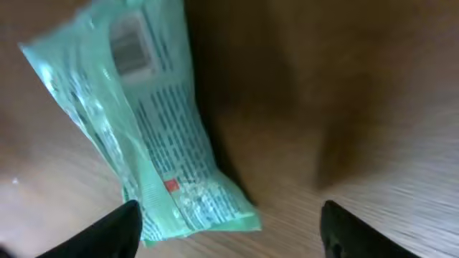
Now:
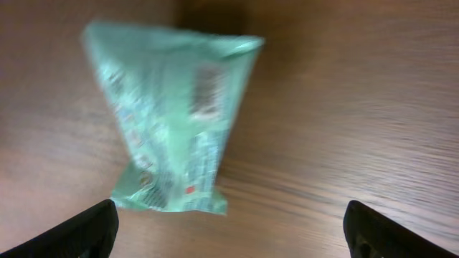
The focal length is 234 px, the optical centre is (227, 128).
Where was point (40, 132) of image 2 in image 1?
[56, 162]
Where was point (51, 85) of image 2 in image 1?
[61, 125]
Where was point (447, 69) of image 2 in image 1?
[408, 144]
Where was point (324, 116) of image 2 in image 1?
[275, 181]
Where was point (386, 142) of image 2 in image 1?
hidden
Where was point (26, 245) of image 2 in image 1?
on the gripper
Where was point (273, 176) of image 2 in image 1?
[235, 237]
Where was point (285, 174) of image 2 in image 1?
[246, 237]
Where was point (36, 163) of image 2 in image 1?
[56, 187]
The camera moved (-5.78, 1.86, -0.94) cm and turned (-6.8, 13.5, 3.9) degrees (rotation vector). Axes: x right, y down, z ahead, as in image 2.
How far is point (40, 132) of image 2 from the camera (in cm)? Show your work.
In image 1: (56, 162)
Lens distortion: small
Without the rotation = (56, 162) rotated by (6.8, -13.5, -3.9) degrees = (-42, 155)
Parallax in x = -42 - 40 = -82 px
Pixels from centre = -42 - 227 = -269 px
Depth = (focal length × move right - pixels from centre × move ahead) / parallax = (234 × (-5.78) - (-269) × (-0.94)) / (-82) = (-1352.52 - 252.86) / (-82) = -1605.38 / (-82) = 19.6 cm
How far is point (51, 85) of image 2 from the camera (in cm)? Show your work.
In image 1: (61, 125)
Lens distortion: small
Without the rotation = (61, 125) rotated by (6.8, -13.5, -3.9) degrees = (-43, 109)
Parallax in x = -43 - 51 = -94 px
Pixels from centre = -43 - 227 = -270 px
Depth = (focal length × move right - pixels from centre × move ahead) / parallax = (234 × (-5.78) - (-270) × (-0.94)) / (-94) = (-1352.52 - 253.8) / (-94) = -1606.32 / (-94) = 17.1 cm
